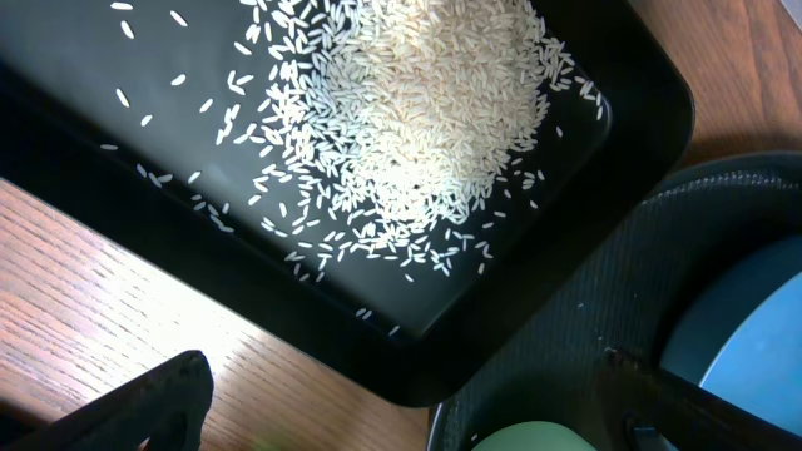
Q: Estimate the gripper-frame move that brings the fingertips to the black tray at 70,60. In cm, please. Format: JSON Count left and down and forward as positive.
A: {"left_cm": 12.8, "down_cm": -6.1, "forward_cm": 9.6}
